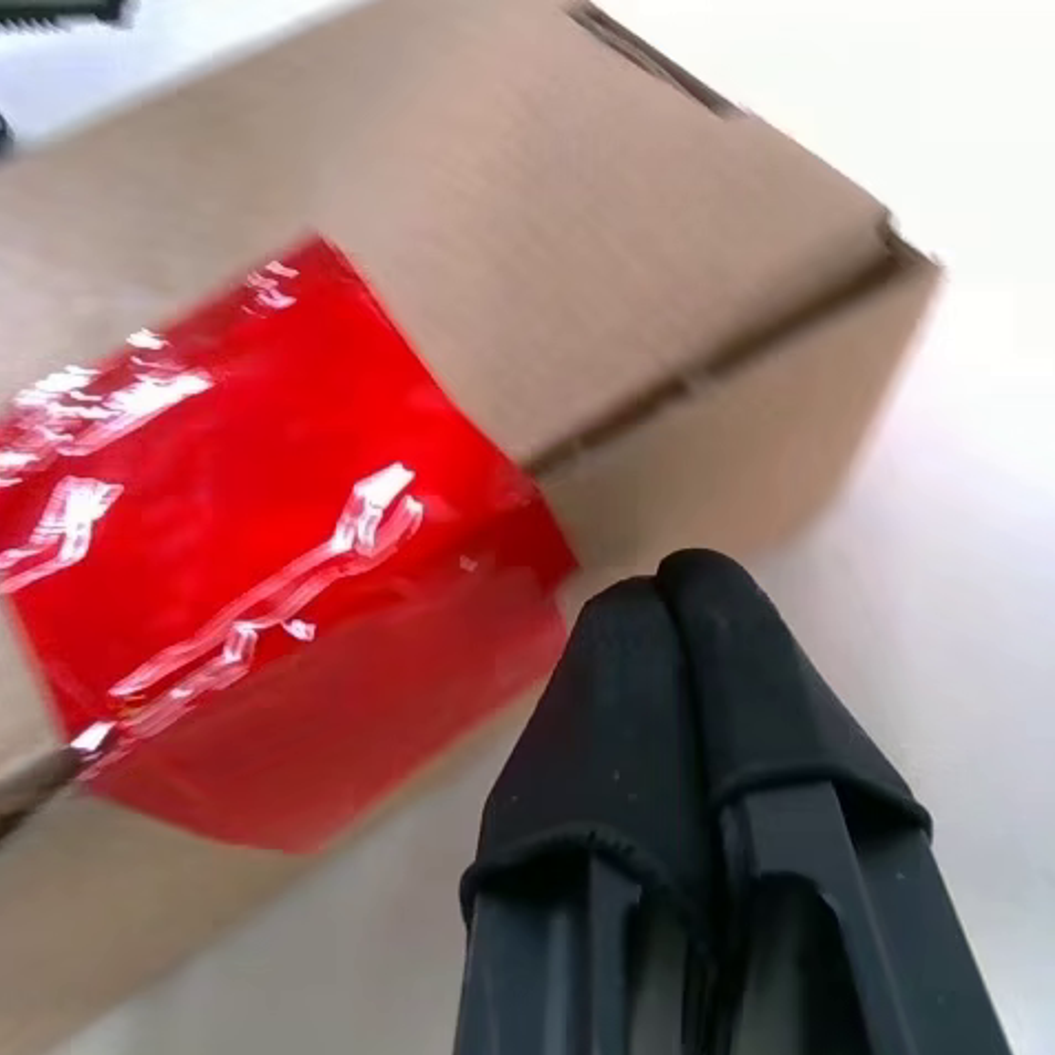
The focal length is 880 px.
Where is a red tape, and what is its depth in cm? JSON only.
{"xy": [275, 573], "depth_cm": 7.8}
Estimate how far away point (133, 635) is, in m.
0.075
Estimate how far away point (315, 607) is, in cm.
7.6
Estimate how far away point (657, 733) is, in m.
0.064
